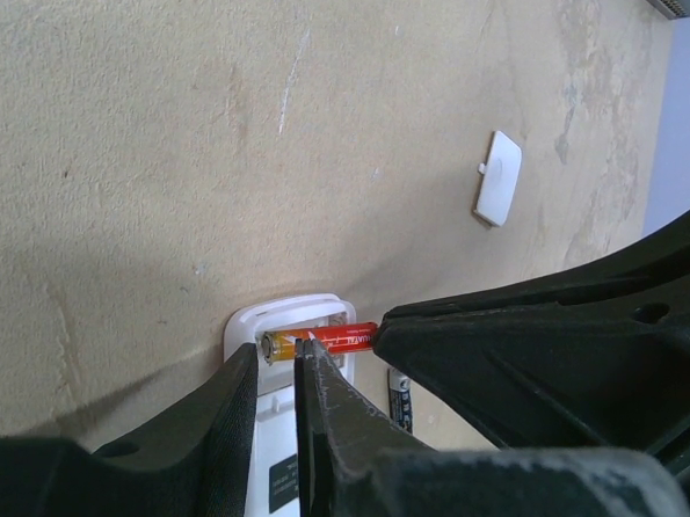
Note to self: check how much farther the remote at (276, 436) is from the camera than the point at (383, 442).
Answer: About 8.5cm
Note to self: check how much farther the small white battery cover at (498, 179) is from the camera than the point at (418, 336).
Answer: About 12.7cm
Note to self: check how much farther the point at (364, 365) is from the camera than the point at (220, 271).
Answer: About 7.1cm
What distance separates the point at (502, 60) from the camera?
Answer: About 28.4cm
